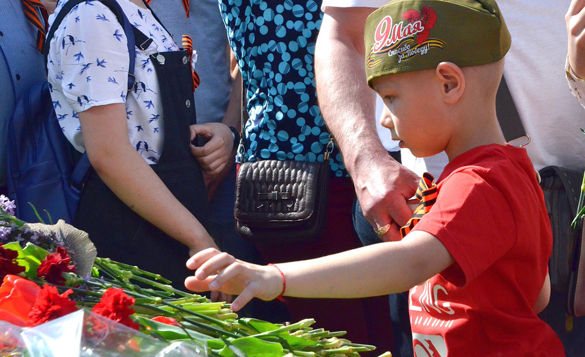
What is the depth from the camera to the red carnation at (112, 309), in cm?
254.5
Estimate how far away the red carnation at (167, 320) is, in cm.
262.8
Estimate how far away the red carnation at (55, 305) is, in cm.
253.5
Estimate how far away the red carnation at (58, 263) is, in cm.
262.4
